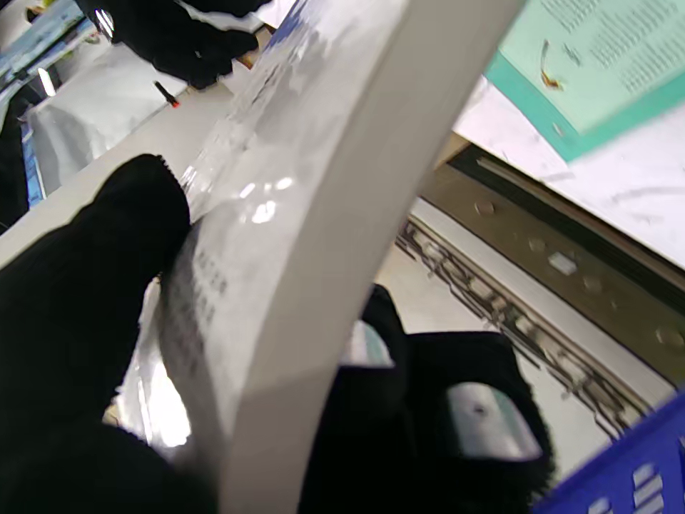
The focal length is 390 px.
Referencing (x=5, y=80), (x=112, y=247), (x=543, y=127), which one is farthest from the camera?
(x=5, y=80)

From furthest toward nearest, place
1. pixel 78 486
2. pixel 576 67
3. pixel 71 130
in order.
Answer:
pixel 71 130
pixel 576 67
pixel 78 486

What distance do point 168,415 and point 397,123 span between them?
6.0cm

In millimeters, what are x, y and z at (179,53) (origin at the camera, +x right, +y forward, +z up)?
(-109, 252, 137)

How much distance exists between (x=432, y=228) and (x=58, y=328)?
2.035 feet

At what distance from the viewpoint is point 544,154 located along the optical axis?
414mm

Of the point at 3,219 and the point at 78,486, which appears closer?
the point at 78,486

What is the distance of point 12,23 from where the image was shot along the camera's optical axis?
166.03 inches

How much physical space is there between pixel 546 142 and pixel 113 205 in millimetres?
401

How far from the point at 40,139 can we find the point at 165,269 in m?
2.883

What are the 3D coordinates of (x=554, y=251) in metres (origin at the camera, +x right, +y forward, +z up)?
(0.280, 0.572, 0.006)

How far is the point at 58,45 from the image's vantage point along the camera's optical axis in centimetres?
112.8

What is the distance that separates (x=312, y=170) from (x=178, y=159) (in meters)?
0.997

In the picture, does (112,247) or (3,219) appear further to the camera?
(3,219)

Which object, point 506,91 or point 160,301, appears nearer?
point 160,301

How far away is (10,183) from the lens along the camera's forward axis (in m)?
3.590

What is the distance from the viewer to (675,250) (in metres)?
0.373

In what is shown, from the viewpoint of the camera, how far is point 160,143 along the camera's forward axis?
3.215ft

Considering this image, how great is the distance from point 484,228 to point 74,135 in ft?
7.919

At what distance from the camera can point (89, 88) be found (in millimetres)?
2224

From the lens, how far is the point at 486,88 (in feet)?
1.357

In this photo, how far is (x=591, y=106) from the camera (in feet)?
1.080

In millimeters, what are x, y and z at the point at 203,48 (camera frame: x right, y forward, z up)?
(-94, 256, 141)
